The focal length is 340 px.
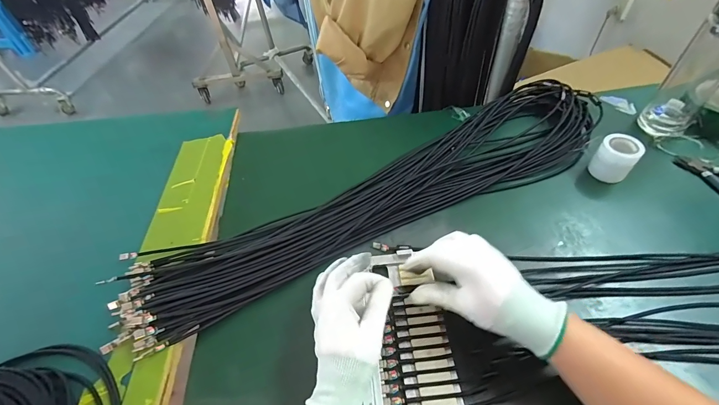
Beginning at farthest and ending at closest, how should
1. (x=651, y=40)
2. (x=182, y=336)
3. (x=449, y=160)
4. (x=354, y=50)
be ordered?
1. (x=651, y=40)
2. (x=354, y=50)
3. (x=449, y=160)
4. (x=182, y=336)

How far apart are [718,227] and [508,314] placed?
38.2cm

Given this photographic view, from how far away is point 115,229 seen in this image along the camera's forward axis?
0.939m

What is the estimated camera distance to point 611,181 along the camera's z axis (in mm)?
501

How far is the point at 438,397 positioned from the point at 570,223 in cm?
30.6

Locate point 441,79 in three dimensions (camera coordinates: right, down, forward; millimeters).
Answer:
(164, -247, 691)

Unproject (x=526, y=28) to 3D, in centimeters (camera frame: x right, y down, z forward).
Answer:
(25.9, -27.0, 53.4)

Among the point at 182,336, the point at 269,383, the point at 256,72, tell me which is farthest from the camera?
the point at 256,72

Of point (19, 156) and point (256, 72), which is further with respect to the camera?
point (256, 72)

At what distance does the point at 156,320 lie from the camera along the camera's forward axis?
0.384 m

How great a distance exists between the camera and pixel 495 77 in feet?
2.009

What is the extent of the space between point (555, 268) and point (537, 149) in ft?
0.626

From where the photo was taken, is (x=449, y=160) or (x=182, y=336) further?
(x=449, y=160)

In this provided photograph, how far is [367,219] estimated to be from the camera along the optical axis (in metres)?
0.482

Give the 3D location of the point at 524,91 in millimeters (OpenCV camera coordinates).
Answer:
(297, -200, 619)

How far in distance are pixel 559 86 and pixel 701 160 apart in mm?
225

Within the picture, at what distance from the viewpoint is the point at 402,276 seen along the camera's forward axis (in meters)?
0.429

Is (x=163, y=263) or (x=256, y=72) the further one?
(x=256, y=72)

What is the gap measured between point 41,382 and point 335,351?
0.990 ft

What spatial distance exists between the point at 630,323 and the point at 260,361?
406 mm

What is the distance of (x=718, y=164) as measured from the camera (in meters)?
0.494

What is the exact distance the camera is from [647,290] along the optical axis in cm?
40.1

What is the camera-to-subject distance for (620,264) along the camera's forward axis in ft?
1.401
